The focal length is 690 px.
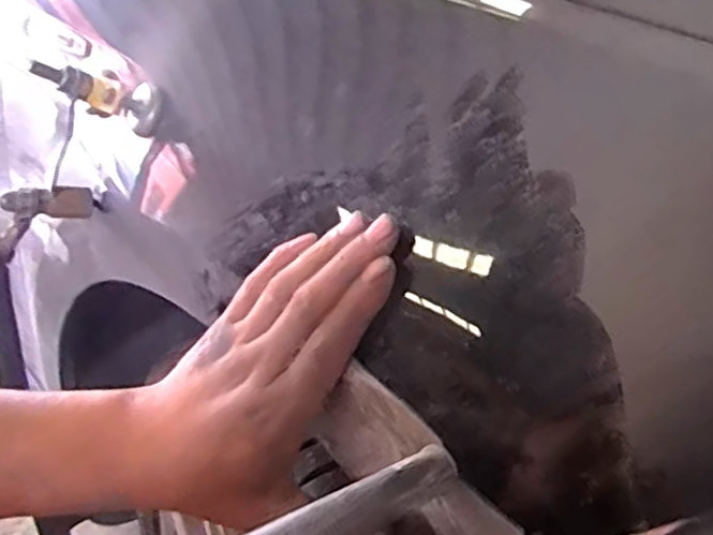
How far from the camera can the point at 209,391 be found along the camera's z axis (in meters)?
0.33

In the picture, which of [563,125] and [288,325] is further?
[288,325]

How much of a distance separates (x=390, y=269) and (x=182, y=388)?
0.406 ft

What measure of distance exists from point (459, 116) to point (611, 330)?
11.8 centimetres

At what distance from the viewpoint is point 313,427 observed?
347 mm

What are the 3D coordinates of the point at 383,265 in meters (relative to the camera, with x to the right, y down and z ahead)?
(0.012, -0.001, 0.295)

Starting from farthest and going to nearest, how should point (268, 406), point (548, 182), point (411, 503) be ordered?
1. point (268, 406)
2. point (548, 182)
3. point (411, 503)

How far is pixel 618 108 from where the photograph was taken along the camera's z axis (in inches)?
10.29

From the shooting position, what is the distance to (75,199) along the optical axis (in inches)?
19.26

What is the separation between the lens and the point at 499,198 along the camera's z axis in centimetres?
28.6

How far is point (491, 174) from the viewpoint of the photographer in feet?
0.95

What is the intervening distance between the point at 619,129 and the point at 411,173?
0.310 ft

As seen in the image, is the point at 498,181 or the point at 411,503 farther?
the point at 498,181

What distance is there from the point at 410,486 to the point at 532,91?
169 mm

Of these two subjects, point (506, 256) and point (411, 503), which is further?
point (506, 256)

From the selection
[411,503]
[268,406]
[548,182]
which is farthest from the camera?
[268,406]

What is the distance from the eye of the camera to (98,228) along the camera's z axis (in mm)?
520

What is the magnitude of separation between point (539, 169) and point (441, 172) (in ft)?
0.15

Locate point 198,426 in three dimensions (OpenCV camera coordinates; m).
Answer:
(-0.071, 0.073, 0.328)

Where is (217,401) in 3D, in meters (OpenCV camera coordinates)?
(-0.063, 0.061, 0.327)

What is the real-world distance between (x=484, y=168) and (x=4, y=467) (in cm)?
25.8

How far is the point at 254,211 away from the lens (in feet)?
1.20

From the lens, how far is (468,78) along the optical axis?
1.030 ft
